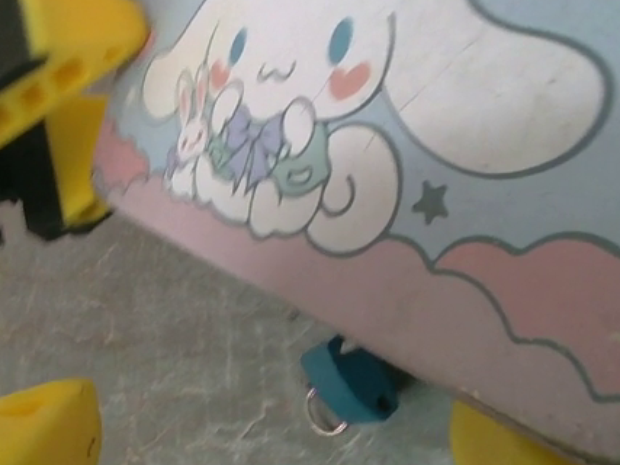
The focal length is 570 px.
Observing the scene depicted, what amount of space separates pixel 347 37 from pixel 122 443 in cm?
25.0

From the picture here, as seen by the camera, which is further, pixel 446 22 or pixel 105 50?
pixel 105 50

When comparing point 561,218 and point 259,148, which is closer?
point 561,218

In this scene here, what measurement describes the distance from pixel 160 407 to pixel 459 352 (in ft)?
0.710

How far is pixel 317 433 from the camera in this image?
187 millimetres

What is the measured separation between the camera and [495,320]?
0.070 metres

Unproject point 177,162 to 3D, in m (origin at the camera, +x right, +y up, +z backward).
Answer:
(-0.032, 0.017, -0.136)

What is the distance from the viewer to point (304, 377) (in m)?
0.196

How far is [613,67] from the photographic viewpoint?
0.064m

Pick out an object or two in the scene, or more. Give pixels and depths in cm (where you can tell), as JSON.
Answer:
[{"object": "padlock", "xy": [349, 379], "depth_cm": 15.3}, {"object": "small metal ring", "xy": [321, 411]}]

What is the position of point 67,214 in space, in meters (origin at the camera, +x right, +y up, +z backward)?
(-0.095, 0.007, -0.216)

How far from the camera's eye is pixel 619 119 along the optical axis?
0.063 m

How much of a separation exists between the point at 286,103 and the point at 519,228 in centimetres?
5.2

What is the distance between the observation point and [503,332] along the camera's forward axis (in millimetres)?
69

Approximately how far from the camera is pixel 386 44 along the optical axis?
89 millimetres

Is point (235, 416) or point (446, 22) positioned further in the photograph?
point (235, 416)

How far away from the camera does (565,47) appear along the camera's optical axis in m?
0.068
